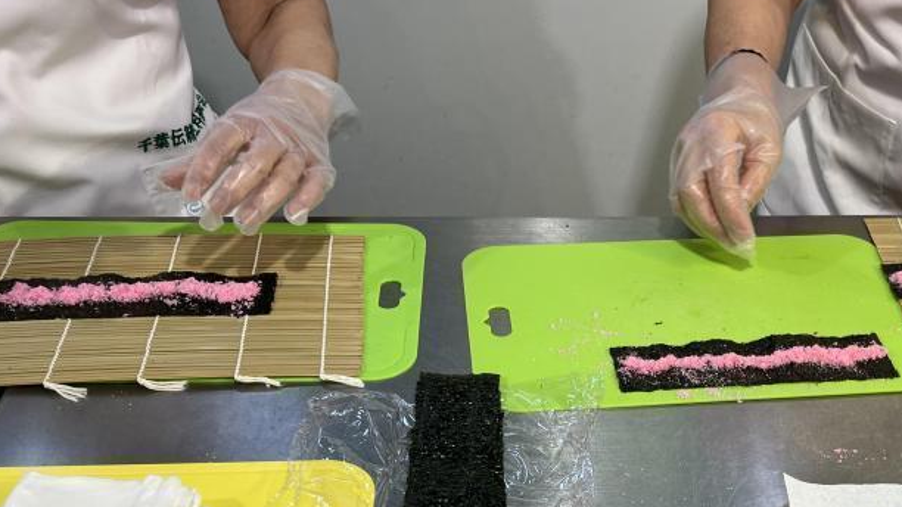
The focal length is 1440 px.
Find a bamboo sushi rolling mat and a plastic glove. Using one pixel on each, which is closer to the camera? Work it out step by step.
Bamboo sushi rolling mat: at (154, 344), depth ≈ 90.3 cm
Plastic glove: at (733, 149), depth ≈ 101.4 cm
Compare the depths: 90.3 < 101.4
Closer to the camera: bamboo sushi rolling mat
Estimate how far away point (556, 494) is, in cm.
82.9
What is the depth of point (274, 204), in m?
0.97
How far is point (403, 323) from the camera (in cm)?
95.1
